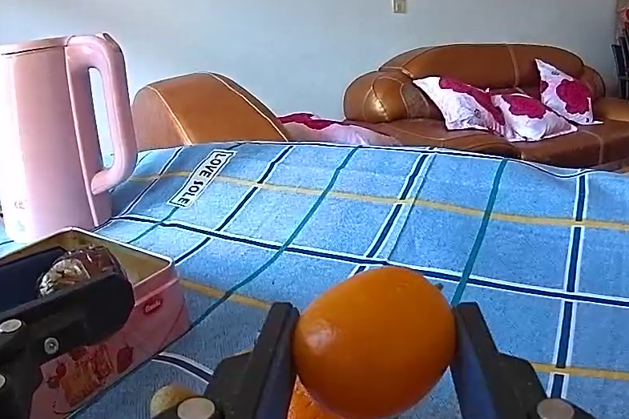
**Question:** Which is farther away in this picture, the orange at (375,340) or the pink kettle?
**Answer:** The pink kettle

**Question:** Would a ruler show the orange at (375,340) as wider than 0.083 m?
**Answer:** No

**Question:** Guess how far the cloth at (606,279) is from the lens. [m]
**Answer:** Roughly 0.329 m

